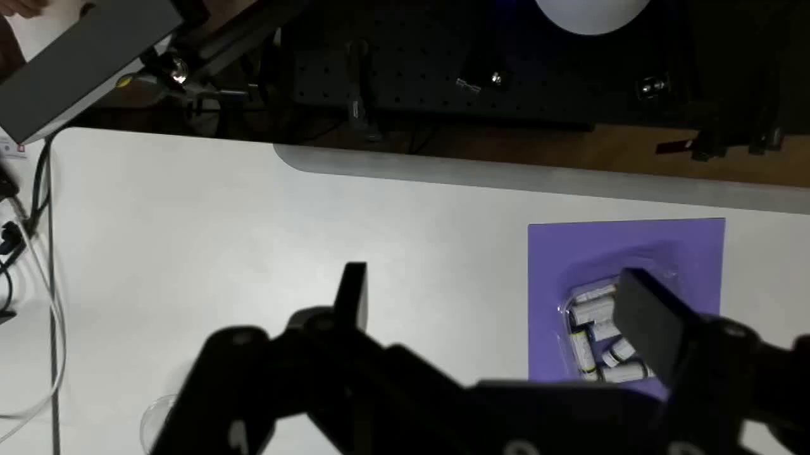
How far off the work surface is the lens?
approximately 63 cm
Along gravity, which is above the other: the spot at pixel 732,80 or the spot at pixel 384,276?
the spot at pixel 732,80
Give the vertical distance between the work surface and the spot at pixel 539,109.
approximately 0 cm
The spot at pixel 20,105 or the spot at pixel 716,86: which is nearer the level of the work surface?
the spot at pixel 716,86
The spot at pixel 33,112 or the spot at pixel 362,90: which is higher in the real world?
the spot at pixel 33,112
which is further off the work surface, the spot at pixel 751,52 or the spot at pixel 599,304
the spot at pixel 751,52
